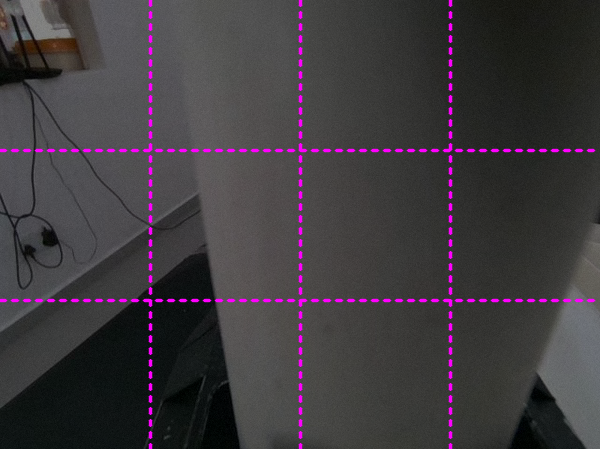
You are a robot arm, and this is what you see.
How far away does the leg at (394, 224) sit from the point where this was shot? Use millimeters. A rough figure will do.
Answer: 44 millimetres
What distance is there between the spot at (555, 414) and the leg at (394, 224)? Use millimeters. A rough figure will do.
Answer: 48 millimetres
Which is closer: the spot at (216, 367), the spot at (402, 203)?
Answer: the spot at (402, 203)
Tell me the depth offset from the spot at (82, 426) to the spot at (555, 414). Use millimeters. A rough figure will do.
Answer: -198 millimetres
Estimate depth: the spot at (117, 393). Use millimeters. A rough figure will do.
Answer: 281 millimetres
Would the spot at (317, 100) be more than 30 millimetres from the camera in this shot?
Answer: yes
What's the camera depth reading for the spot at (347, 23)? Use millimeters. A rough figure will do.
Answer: 38 millimetres
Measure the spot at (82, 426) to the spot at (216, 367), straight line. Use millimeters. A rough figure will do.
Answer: 263 millimetres
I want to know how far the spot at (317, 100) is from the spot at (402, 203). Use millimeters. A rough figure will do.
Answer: 15 millimetres
